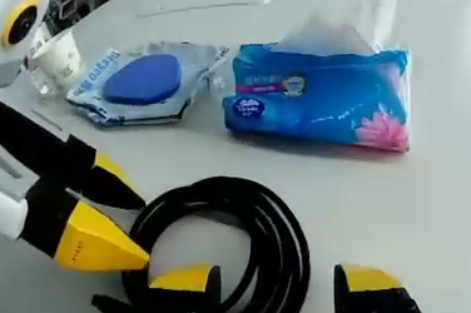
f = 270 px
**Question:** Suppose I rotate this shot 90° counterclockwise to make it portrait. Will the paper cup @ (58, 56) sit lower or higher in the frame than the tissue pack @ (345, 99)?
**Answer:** lower

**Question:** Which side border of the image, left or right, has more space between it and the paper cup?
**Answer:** right

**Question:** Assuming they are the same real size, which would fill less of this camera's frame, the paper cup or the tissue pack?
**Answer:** the paper cup

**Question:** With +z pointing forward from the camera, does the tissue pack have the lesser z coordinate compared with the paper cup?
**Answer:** yes

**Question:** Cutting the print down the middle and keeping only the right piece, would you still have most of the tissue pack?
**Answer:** yes

